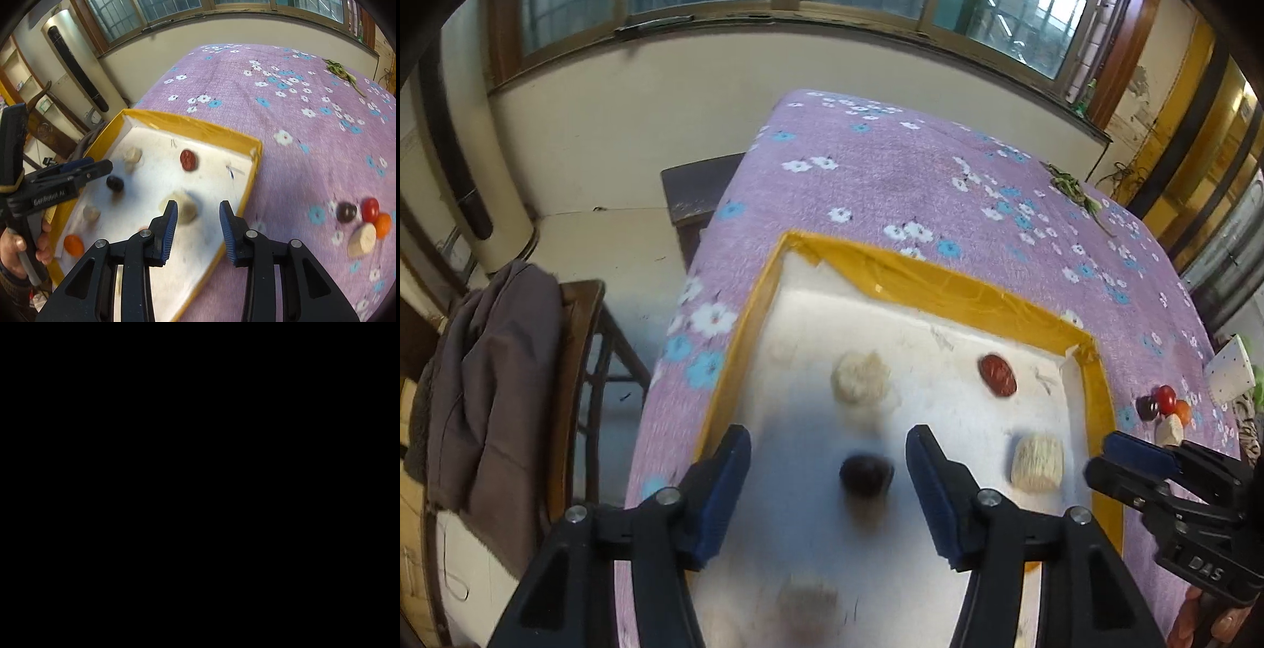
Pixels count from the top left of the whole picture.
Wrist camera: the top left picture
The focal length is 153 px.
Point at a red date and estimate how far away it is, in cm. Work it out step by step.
Pixel: (188, 160)
Edge pixels: (188, 150), (188, 171)
Apparent size = 171 - 150 = 21 px
Real size ≈ 2.6 cm
Distance from the camera = focal length · real size / apparent size = 153 · 2.6 / 21 = 18.9 cm
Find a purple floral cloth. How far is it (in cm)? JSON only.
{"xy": [284, 123], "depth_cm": 18.9}
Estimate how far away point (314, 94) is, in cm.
20.5
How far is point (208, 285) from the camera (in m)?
0.117
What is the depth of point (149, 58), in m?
1.134
